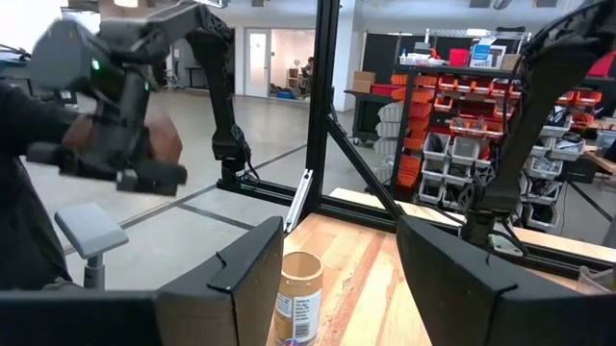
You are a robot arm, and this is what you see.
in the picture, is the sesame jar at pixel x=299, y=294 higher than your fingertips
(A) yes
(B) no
B
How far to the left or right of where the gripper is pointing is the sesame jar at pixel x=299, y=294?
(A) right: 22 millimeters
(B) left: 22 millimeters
B
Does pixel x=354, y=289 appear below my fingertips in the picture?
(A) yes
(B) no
A
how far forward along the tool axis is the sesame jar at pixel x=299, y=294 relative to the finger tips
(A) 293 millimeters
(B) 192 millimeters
B
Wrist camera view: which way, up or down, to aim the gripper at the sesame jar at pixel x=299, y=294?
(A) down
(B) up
A
